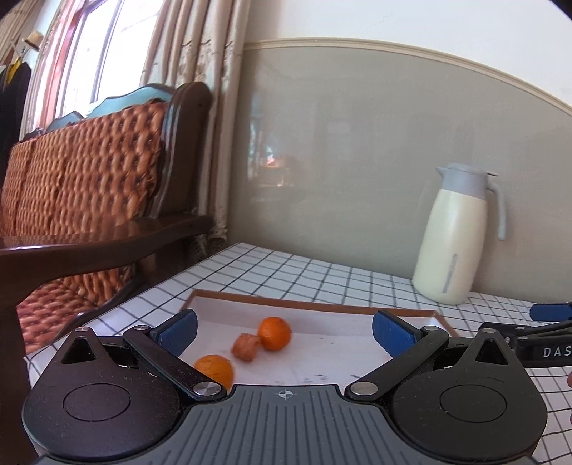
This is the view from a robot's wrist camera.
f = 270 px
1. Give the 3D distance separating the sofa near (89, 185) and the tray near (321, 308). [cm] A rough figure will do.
My estimate is 70 centimeters.
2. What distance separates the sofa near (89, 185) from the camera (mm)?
Around 595 millimeters.
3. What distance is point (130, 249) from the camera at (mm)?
I'd estimate 410 millimeters.
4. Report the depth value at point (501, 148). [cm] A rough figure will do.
I'd estimate 47 centimeters.
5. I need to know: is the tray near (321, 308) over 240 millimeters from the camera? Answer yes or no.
yes
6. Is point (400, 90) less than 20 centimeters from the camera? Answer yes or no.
no
